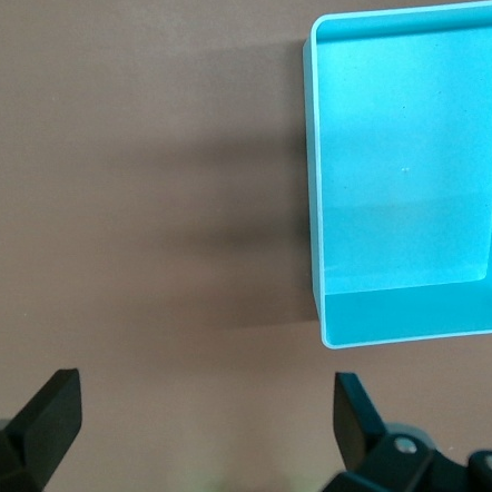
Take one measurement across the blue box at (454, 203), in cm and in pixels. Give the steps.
Physical size ≈ 32.3 cm
Opposite edges: (447, 5), (460, 335)
Size in pixels = sqrt((460 - 447)^2 + (335 - 5)^2) = 330 px
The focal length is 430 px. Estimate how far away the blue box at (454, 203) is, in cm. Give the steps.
Distance = focal length * physical size / size in pixels = 430 * 32.3 / 330 = 42.1 cm
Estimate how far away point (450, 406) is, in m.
0.60
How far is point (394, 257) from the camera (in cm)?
53.0
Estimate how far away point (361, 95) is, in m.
0.47
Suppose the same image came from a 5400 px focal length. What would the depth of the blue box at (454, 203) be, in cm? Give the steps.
Distance = focal length * physical size / size in pixels = 5400 * 32.3 / 330 = 528.5 cm
